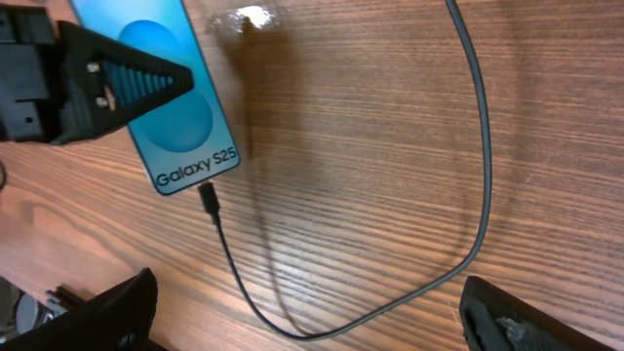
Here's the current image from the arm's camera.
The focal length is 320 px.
Estimate the distance between the camera and the phone. Answer in m. Reply in plain English. -> Around 0.223 metres.
Which way is the phone, left or right of the gripper jaws? Reply in plain English. -> Hmm, left.
What is the up/down distance the TCP must travel in the tool frame to align with the phone, in m? Reply in plain English. -> Nudge it 0.004 metres up.
